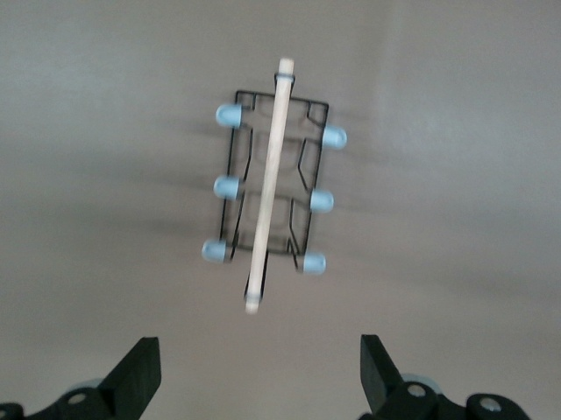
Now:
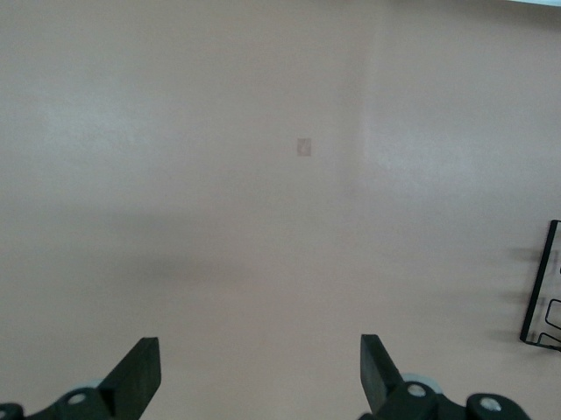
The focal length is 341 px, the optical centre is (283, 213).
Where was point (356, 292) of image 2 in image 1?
[357, 289]
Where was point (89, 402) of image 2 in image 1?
on the gripper
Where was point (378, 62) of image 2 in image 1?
[402, 19]
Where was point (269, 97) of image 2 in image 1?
[267, 57]
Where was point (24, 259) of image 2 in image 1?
out of view
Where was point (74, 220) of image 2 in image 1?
[33, 199]
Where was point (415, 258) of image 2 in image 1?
[425, 254]
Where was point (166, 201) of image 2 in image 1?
[141, 180]
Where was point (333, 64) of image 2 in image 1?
[347, 18]
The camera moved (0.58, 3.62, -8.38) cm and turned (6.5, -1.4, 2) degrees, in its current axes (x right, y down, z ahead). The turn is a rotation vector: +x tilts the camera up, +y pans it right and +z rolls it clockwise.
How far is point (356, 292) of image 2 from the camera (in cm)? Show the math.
Same point in image 1: (357, 289)
Lens distortion: small
Without the rotation = (357, 289) rotated by (-6.5, 1.4, -2) degrees = (372, 328)
Shift in y = 328 - 292 = 36 px
Pixels from centre = 328 - 213 = 115 px
Depth = (focal length * move down - pixels from centre * move ahead) / shift = (341 * 3.62 - 115 * (-8.38)) / 36 = (1234.42 - (-963.7)) / 36 = 2198.12 / 36 = 61.1 cm
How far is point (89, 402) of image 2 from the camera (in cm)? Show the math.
Same point in image 1: it moves with the camera, so can't triangulate
Depth by eye ~ 10.1 cm
